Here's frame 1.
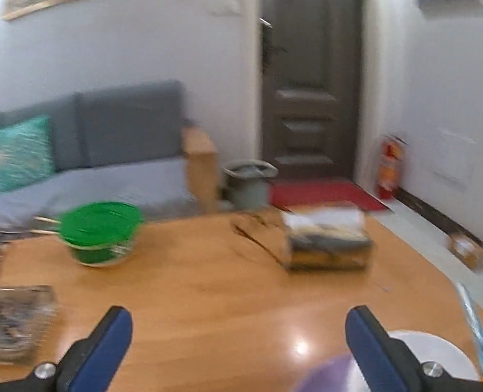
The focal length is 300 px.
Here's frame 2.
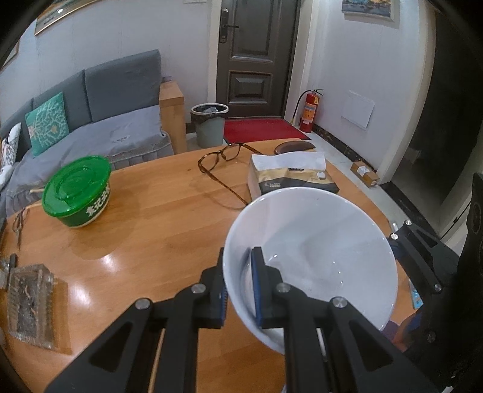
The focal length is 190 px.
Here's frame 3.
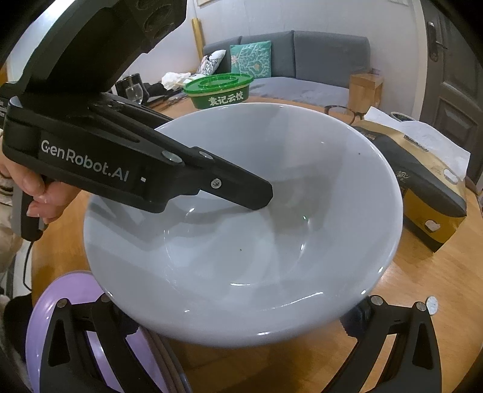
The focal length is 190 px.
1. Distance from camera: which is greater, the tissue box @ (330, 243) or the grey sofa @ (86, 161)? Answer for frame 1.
The grey sofa
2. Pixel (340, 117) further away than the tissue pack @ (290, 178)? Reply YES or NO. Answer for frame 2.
YES
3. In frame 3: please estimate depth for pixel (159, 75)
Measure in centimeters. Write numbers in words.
One hundred fifty-two centimetres
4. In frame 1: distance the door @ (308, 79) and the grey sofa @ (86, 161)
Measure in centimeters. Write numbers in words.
One hundred fifty-eight centimetres
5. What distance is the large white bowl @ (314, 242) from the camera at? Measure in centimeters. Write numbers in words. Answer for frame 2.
Fifteen centimetres
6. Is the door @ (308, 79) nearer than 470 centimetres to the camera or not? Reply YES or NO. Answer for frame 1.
YES
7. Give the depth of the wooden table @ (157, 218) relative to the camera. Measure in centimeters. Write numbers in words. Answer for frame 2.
Thirty-one centimetres
